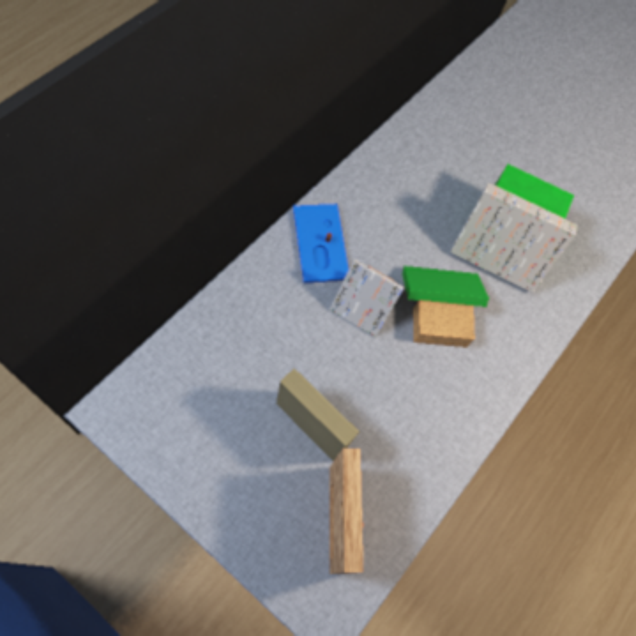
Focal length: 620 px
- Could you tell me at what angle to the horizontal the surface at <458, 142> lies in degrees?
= 0
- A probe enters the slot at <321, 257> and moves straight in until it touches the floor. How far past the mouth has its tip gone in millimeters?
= 7
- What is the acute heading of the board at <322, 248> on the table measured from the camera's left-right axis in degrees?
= 82
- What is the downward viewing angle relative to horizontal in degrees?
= 66
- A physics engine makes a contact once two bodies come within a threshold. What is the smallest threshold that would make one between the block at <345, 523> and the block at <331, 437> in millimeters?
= 8
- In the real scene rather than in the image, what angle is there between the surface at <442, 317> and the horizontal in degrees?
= 0
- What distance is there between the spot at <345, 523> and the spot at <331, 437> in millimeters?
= 131
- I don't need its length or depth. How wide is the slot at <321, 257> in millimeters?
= 28
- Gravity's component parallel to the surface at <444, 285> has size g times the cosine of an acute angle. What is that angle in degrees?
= 59
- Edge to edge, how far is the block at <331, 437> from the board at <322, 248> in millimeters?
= 201
